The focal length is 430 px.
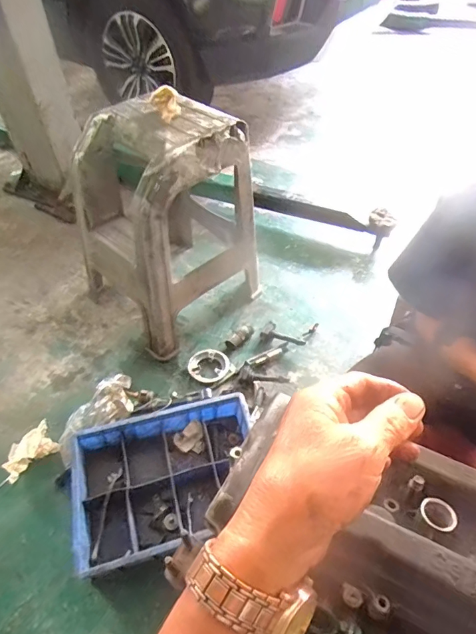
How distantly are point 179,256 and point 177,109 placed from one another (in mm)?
665

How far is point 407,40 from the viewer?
224.8cm

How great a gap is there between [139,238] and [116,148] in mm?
318

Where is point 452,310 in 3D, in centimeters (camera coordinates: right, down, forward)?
(39.9, -1.3, 80.5)

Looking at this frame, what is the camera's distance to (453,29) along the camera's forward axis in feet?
6.97

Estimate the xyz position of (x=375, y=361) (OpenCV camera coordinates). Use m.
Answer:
(0.278, 0.089, 0.873)

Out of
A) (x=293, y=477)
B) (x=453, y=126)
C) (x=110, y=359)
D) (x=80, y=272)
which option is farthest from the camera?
(x=453, y=126)

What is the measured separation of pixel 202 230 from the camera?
1725 millimetres

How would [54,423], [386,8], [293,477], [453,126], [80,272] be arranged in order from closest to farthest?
[293,477]
[54,423]
[80,272]
[386,8]
[453,126]

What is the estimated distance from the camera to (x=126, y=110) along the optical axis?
1163 mm

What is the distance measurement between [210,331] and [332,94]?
5.577ft

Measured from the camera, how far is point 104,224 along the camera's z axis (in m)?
1.28

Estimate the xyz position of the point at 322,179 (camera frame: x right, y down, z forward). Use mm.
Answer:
(429, -699, 2190)

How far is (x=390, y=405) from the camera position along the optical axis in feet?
0.81

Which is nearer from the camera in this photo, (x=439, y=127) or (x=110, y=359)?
(x=110, y=359)

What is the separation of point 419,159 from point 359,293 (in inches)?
51.14

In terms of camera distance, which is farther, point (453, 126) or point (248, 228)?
point (453, 126)

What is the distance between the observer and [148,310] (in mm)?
1258

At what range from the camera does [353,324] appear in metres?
1.42

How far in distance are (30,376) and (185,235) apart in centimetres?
75.1

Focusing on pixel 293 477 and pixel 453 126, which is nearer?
pixel 293 477

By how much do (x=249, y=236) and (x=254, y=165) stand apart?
2.751ft

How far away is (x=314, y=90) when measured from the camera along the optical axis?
2.33m
